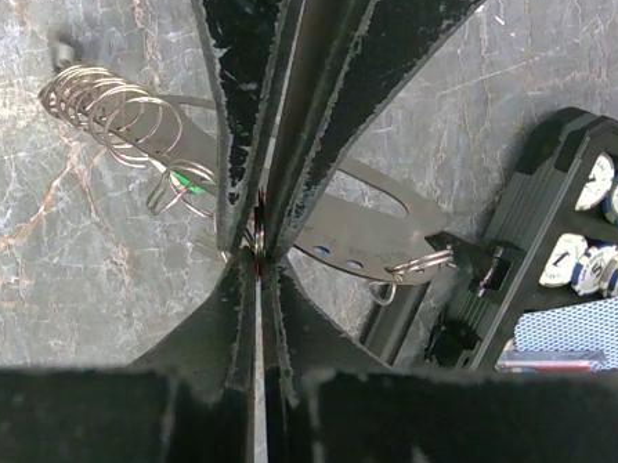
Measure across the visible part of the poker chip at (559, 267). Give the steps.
Physical size ≈ 3.6 cm
Edges: (551, 286), (576, 235)
Apparent size = √((576 - 551)² + (286 - 235)²) = 57 px
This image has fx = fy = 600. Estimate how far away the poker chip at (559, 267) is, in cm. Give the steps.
Distance = focal length · physical size / apparent size = 600 · 3.6 / 57 = 37.9 cm
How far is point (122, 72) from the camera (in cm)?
31.9
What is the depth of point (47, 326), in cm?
35.8
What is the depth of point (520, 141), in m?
0.392
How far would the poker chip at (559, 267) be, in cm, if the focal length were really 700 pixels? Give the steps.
Distance = focal length · physical size / apparent size = 700 · 3.6 / 57 = 44.2 cm
